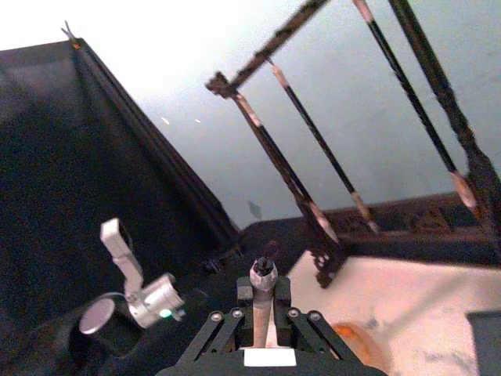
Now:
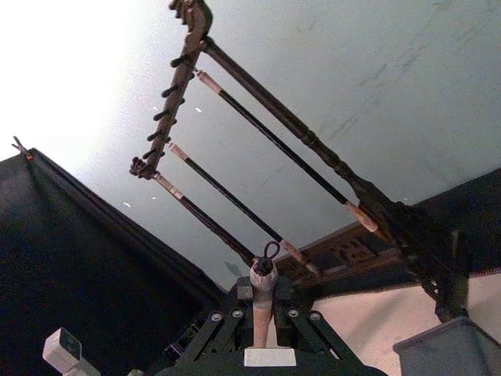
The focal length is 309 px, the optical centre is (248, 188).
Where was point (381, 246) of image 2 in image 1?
[463, 222]
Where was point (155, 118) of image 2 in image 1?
[276, 34]
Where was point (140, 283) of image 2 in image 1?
[161, 200]
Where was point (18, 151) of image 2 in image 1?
[66, 37]
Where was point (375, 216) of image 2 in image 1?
[478, 192]
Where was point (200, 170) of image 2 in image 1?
[297, 101]
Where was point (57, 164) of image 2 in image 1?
[102, 62]
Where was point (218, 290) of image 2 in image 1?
[232, 227]
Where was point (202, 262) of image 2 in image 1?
[224, 196]
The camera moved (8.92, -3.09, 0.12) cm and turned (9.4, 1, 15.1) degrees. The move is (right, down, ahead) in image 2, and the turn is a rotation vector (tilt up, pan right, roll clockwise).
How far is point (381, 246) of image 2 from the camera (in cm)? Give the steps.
Same point in image 1: (463, 222)
Lens distortion: small
Without the rotation = (463, 222) rotated by (-9.4, -1, -15.1) degrees = (467, 216)
Parallax in x = 467 − 381 = 86 px
Pixels from centre = 467 − 248 = 219 px
Depth = (focal length × move right − pixels from centre × move ahead) / parallax = (309 × 8.92 − 219 × 0.12) / 86 = (2756.28 − 26.28) / 86 = 2730 / 86 = 31.7 cm
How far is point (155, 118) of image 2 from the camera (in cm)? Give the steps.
Same point in image 1: (276, 34)
Lens distortion: small
Without the rotation = (276, 34) rotated by (-9.4, -1, -15.1) degrees = (237, 91)
Parallax in x = 237 − 155 = 82 px
Pixels from centre = 237 − 248 = -11 px
Depth = (focal length × move right − pixels from centre × move ahead) / parallax = (309 × 8.92 − (-11) × 0.12) / 82 = (2756.28 − (-1.32)) / 82 = 2757.6 / 82 = 33.6 cm
